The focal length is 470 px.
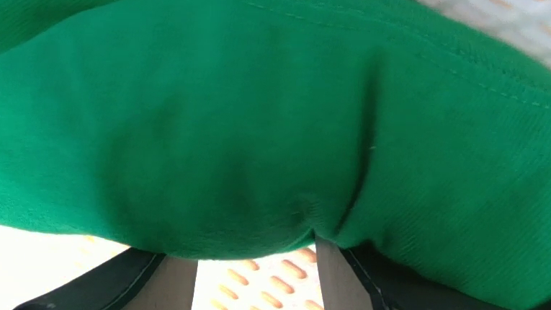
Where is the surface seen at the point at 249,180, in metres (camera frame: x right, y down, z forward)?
(-0.006, 0.006, 0.100)

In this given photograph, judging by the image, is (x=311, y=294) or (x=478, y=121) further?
(x=311, y=294)

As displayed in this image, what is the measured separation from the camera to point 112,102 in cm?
9.7

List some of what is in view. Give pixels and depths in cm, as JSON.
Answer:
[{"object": "t-shirt", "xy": [240, 91], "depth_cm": 9.7}]

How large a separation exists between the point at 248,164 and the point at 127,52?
3.5 centimetres

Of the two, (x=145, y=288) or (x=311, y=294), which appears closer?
(x=145, y=288)

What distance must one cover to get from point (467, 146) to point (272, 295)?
0.113 metres

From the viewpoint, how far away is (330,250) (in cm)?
12.3

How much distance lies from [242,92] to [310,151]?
0.019m

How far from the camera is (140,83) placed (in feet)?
0.320

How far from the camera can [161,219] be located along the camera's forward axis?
10.3 cm

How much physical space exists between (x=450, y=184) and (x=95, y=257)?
170 mm

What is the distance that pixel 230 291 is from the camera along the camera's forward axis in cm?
18.9

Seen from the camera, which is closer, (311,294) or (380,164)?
(380,164)

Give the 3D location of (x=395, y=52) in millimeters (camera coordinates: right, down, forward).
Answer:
(24, -21, 96)

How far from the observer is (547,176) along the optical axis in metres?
0.090

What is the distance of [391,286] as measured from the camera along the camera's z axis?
0.270 ft

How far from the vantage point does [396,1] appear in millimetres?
103
